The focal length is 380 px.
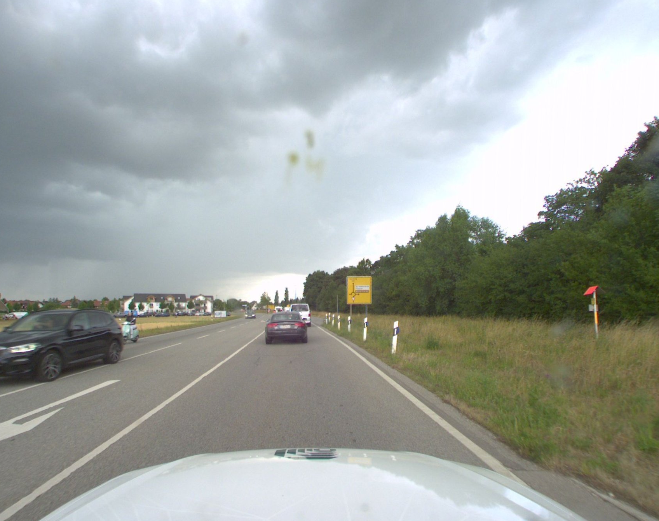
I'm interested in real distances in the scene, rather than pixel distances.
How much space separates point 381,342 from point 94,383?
8.78 m

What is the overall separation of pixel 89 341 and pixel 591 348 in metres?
13.0

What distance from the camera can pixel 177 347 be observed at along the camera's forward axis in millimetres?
15324

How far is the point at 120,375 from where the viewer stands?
8536mm

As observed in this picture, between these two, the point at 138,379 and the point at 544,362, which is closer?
the point at 138,379

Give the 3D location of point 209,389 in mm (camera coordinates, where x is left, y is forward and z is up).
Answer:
(2311, 6839, -2429)

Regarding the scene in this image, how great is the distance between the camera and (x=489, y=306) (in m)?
26.0

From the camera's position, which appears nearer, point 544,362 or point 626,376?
point 626,376

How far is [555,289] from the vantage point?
2077 centimetres

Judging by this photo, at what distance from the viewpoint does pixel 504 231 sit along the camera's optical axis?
3648cm

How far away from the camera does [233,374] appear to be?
8.45 m

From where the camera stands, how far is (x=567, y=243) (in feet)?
62.4

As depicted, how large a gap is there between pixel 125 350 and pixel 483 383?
10460 millimetres

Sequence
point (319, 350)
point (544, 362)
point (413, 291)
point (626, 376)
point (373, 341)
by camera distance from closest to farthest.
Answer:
point (626, 376)
point (544, 362)
point (319, 350)
point (373, 341)
point (413, 291)

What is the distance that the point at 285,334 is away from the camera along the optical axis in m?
15.1

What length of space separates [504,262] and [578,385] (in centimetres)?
1907

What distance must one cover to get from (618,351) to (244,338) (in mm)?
15220

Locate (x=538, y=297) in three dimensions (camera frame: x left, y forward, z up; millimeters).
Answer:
(-11346, 21504, -2107)

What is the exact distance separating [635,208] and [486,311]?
32.3ft

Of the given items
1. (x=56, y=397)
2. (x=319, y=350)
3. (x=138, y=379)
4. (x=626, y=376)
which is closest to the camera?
(x=56, y=397)

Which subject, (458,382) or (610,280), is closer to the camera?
(458,382)

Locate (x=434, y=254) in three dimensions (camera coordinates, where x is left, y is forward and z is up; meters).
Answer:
(-9.58, 36.25, 0.40)

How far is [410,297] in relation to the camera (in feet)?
139
